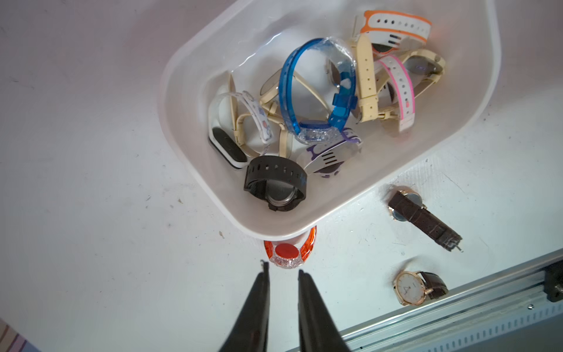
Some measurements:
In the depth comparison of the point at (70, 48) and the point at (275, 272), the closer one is the point at (70, 48).
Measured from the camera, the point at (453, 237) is 0.197 metres away.
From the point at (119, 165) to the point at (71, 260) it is 0.142 metres.
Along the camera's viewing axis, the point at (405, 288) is 0.278 metres out.
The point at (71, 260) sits 0.244 metres from the camera.
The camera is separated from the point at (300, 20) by 0.181 metres.
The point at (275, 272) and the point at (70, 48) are 0.314 metres apart.
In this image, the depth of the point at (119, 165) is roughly 0.213 metres.
